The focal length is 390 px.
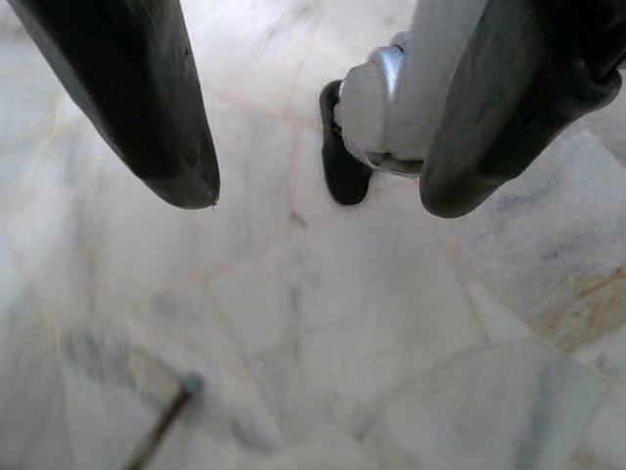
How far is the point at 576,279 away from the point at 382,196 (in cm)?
36.7

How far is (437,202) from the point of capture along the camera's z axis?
0.347 feet

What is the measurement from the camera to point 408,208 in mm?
651

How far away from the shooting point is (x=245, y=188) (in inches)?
25.71

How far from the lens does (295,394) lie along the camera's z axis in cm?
67.1

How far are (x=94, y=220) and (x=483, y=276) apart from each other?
674 mm

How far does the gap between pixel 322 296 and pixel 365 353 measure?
125 millimetres

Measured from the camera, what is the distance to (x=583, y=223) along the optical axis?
65.9 cm

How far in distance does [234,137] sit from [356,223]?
249 mm

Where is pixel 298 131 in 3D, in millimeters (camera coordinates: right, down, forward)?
(-23, -180, 643)

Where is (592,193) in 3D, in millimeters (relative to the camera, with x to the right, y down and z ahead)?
(478, -81, 656)

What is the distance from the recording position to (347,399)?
67.1 cm

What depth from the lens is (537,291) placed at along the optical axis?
662mm

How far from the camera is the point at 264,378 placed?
26.38 inches

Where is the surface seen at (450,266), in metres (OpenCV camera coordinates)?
(0.233, 0.044, 0.657)

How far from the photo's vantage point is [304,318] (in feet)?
2.181

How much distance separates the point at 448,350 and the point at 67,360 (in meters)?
0.664
